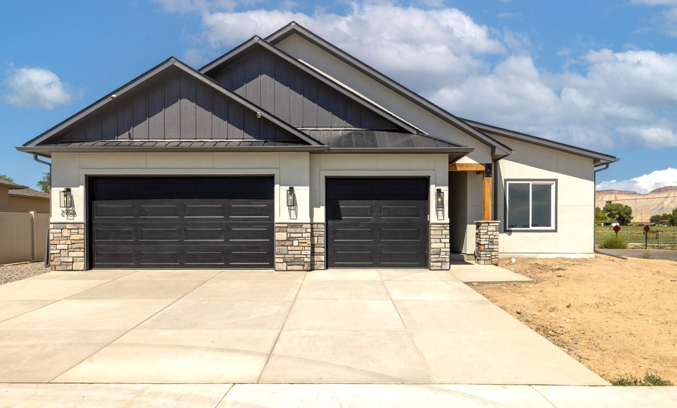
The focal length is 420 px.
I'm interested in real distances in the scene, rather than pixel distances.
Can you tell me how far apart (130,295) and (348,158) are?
611 cm

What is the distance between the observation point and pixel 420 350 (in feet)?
17.5

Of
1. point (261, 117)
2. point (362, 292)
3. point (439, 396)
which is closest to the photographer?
point (439, 396)

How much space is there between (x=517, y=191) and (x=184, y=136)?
10.6 metres

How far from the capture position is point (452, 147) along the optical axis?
35.4ft

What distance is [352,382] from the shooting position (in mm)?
4395

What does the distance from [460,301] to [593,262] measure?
26.0ft

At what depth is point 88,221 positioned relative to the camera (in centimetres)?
1112

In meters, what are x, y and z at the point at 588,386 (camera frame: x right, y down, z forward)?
(2.62, 1.92, 4.39)

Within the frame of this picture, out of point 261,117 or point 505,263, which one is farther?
point 505,263

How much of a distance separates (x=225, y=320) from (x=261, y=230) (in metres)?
4.66

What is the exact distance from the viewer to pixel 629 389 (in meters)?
4.34

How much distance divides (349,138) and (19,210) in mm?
22598

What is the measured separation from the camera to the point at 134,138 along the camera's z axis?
11.1 metres

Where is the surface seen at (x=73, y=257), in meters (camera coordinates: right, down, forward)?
(-6.99, 1.41, 11.05)

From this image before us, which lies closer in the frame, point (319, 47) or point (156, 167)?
point (156, 167)

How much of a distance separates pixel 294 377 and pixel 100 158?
30.2 feet

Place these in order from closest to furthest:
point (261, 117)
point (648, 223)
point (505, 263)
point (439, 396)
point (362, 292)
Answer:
point (439, 396) → point (362, 292) → point (261, 117) → point (505, 263) → point (648, 223)

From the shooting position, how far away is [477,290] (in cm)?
934

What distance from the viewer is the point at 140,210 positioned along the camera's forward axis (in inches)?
438

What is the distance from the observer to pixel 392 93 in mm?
13656

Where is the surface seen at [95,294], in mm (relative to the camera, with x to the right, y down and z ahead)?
(-4893, 1819, 8453)
